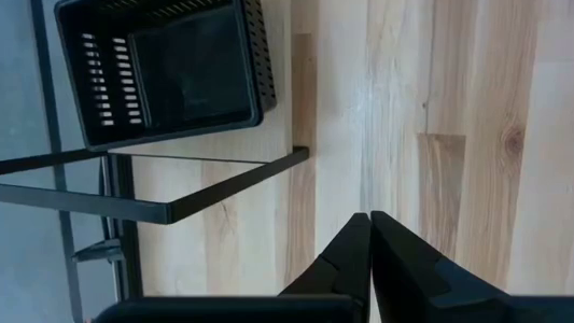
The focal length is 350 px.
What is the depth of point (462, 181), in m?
0.295
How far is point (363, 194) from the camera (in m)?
0.324
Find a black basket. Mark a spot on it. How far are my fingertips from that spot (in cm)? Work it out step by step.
Where the fingertips would meet: pixel (367, 228), depth: about 11.0 cm
Black basket: pixel (163, 33), depth: about 30.1 cm
Forward = object depth - fingertip depth = 30.1 - 11.0 = 19.1 cm
Right of the fingertips: about -16.0 cm
Down from the fingertips: about -13.5 cm
Straight-line distance = sqrt(forward^2 + right^2 + down^2) = sqrt(19.1^2 + (-16.0)^2 + (-13.5)^2) = 28.3 cm
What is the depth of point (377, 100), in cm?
30.6
